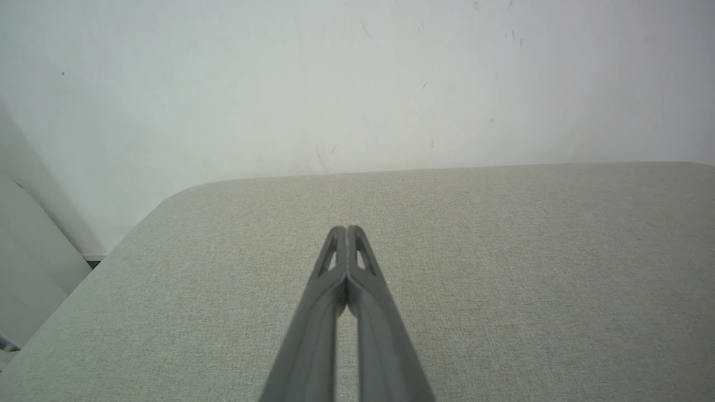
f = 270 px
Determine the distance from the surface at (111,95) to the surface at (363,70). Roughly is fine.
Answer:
22 inches
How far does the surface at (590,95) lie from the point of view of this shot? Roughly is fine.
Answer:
22 inches
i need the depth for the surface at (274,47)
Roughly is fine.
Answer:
21 inches
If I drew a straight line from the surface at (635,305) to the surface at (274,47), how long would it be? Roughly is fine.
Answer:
25 inches
